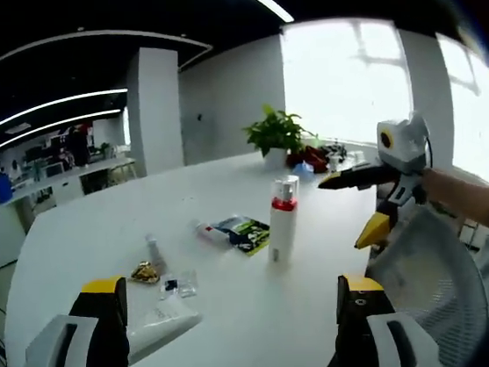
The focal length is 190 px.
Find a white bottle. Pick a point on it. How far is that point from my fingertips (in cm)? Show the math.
Where the fingertips would meet: at (223, 271), depth ≈ 12.4 cm
White bottle: at (284, 189), depth ≈ 27.2 cm
Forward = object depth − fingertip depth = 27.2 − 12.4 = 14.8 cm
Right of the fingertips ≈ 9.0 cm
Down from the fingertips ≈ -6.7 cm
Straight-line distance = √(forward² + right² + down²) = √(14.8² + 9.0² + (-6.7)²) = 18.6 cm
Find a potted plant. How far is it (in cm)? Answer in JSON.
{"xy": [275, 134], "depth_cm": 93.0}
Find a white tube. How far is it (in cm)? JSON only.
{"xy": [171, 319], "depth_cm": 21.8}
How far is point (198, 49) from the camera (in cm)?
256.6
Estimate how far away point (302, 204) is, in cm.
57.5
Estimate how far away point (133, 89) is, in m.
2.24
